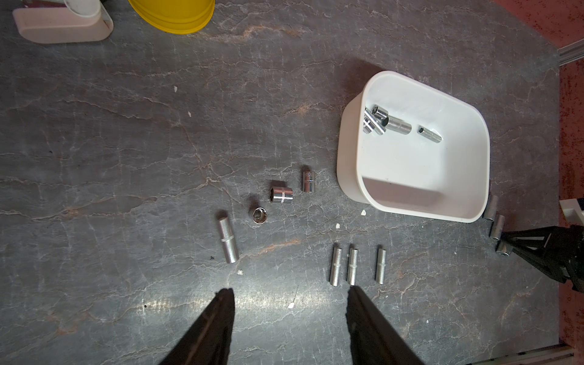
Q1. What distance is the spot at pixel column 461, row 285 from the camera at? Measure in cm.
A1. 38.1

Q2. Depth reading at the spot at pixel column 81, row 56? Measure in cm.
A2. 20.3

Q3. What's the z-distance of the spot at pixel column 328, row 290 from the camera? Measure in cm.
A3. 28.6

Q4. The spot at pixel column 384, row 68 or the spot at pixel column 141, row 275: which one is farther away from the camera?
A4. spot at pixel column 384, row 68

Q5. The spot at pixel column 97, row 170 is how far from the camera? Measure in cm.
A5. 20.3

Q6. Is the spot at pixel column 130, row 205 less than 30 centimetres away from where the picture was taken? Answer yes or no.
A6. yes

Q7. how far apart the spot at pixel column 130, row 205 and the spot at pixel column 97, row 170
Measure in cm.
A7. 4.4

